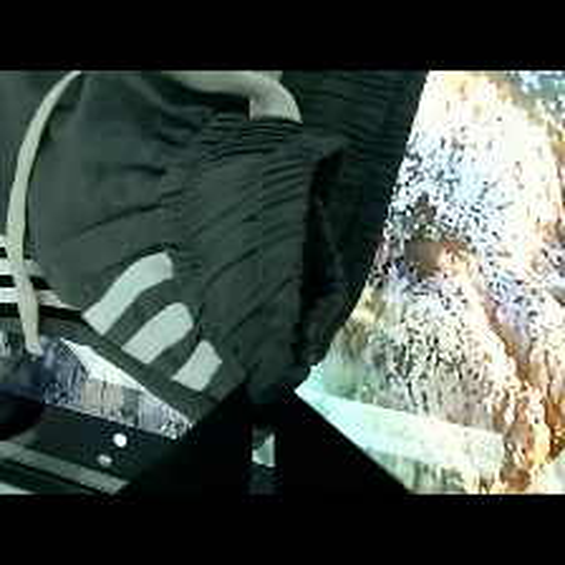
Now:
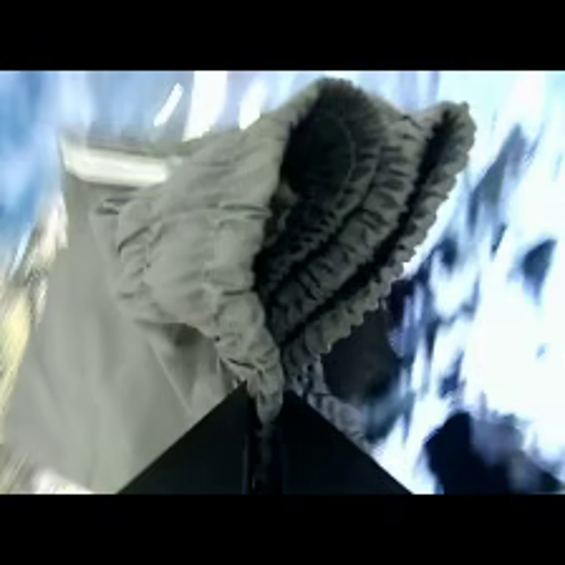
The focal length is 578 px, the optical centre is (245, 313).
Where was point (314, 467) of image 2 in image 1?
on the gripper
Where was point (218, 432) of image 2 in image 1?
on the gripper
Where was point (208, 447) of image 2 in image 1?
on the gripper
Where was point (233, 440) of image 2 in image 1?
on the gripper
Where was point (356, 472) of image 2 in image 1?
on the gripper
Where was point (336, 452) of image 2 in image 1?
on the gripper
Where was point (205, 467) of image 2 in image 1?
on the gripper
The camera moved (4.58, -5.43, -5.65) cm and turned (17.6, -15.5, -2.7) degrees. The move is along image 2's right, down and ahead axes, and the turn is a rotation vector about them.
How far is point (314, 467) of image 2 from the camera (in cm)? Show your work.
Match in image 1: it moves with the camera, so can't triangulate
Depth by eye ~ 10.9 cm
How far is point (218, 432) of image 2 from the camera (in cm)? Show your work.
Match in image 1: it moves with the camera, so can't triangulate
Depth by eye ~ 12.2 cm
